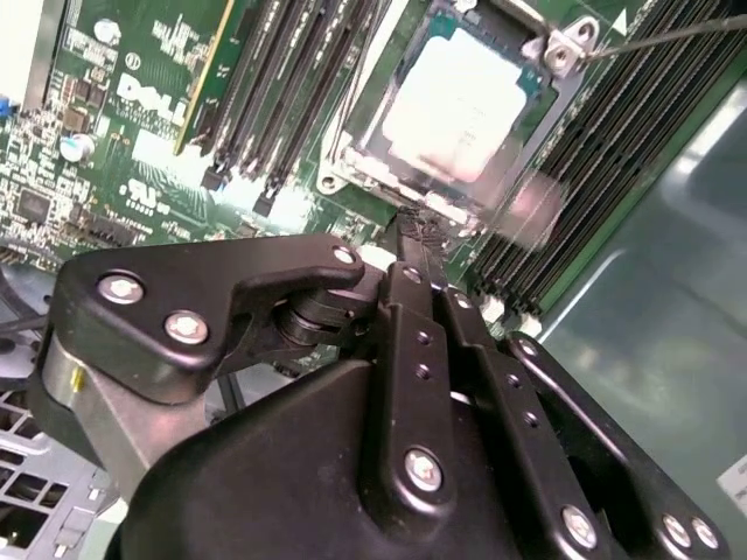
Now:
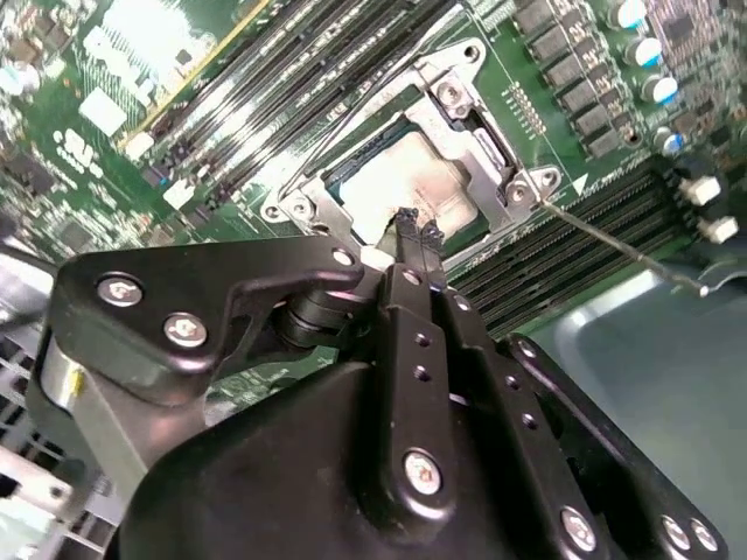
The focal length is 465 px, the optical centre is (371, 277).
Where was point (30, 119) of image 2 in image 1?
[97, 183]
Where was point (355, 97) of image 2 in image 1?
[363, 33]
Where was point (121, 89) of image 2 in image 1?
[160, 120]
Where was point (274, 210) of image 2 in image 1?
[331, 180]
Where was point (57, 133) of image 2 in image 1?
[122, 187]
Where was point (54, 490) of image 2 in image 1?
hidden
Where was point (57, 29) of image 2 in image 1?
[94, 90]
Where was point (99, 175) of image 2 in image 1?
[167, 211]
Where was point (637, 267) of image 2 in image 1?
[723, 87]
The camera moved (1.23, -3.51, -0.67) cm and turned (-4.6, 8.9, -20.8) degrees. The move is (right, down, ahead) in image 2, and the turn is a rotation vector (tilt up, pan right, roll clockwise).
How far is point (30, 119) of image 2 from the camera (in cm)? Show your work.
Same point in image 1: (97, 183)
Lens distortion: small
Corrected for the turn = (97, 183) rotated by (4.6, -8.9, 20.8) degrees = (49, 13)
Disparity in y = 13 - 119 = -106 px
Pixels from centre = 13 - 277 = -264 px
Depth = (focal length * move down - pixels from centre * move ahead) / disparity = (465 * (-3.51) - (-264) * (-0.67)) / (-106) = (-1632.15 - 176.88) / (-106) = -1809.03 / (-106) = 17.1 cm
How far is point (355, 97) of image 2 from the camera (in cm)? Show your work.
Same point in image 1: (363, 33)
Lens distortion: small
Corrected for the turn = (363, 33) rotated by (4.6, -8.9, 20.8) degrees = (388, -15)
Disparity in y = -15 - 97 = -112 px
Pixels from centre = -15 - 277 = -292 px
Depth = (focal length * move down - pixels from centre * move ahead) / disparity = (465 * (-3.51) - (-292) * (-0.67)) / (-112) = (-1632.15 - 195.64) / (-112) = -1827.79 / (-112) = 16.3 cm
